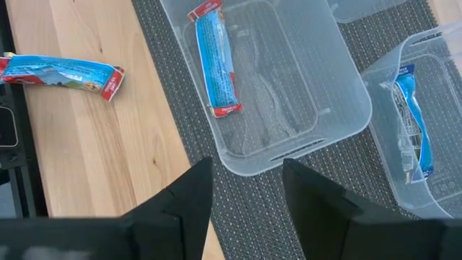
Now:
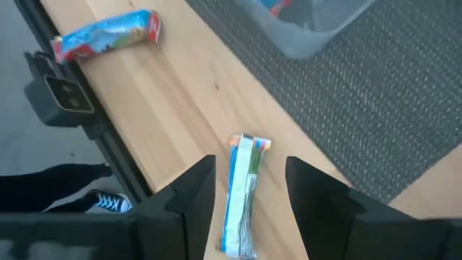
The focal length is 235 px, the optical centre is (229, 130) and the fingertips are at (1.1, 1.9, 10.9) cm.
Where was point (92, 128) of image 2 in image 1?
[9, 159]
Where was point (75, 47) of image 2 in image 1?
[22, 75]
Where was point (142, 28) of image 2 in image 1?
[99, 85]
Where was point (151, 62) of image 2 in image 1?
[99, 111]
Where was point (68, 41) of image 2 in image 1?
[17, 67]
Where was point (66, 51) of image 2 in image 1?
[9, 75]
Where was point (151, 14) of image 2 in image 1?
[114, 71]
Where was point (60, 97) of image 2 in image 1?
out of view
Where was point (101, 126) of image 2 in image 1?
[20, 160]
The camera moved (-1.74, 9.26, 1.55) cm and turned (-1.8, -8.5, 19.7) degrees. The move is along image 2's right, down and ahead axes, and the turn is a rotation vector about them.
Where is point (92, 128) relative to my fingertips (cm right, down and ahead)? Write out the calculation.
In image 1: (9, 159)
Lens distortion: small
Corrected for the turn = (9, 159) rotated by (1.8, 8.5, -19.7) degrees = (85, 207)
Parallax in y = 207 - 128 = 79 px
Pixels from centre = 207 - 130 = 77 px
Depth = (focal length * move down - pixels from centre * move ahead) / parallax = (235 * 9.26 - 77 * 1.55) / 79 = (2176.1 - 119.35) / 79 = 2056.75 / 79 = 26.0 cm
Right of the camera ≈ -15.3 cm
Down from the camera ≈ -0.3 cm
Offset = (right, down, depth) - fingertips = (-15.3, -0.3, 26.0) - (1.1, 1.9, 10.9) = (-16.4, -2.2, 15.1) cm
If I closed now, would that point be between the fingertips? no
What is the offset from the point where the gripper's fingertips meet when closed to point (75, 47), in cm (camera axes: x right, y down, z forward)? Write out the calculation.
In image 1: (22, 75)
Lens distortion: small
Corrected for the turn = (22, 75) rotated by (1.8, 8.5, -19.7) degrees = (70, 134)
Parallax in y = 134 - 47 = 87 px
Pixels from centre = 134 - 130 = 4 px
Depth = (focal length * move down - pixels from centre * move ahead) / parallax = (235 * 9.26 - 4 * 1.55) / 87 = (2176.1 - 6.2) / 87 = 2169.9 / 87 = 24.9 cm
Right of the camera ≈ -16.6 cm
Down from the camera ≈ -9.0 cm
Offset = (right, down, depth) - fingertips = (-16.6, -9.0, 24.9) - (1.1, 1.9, 10.9) = (-17.7, -10.9, 14.0) cm
If I closed now, would that point be between the fingertips? no
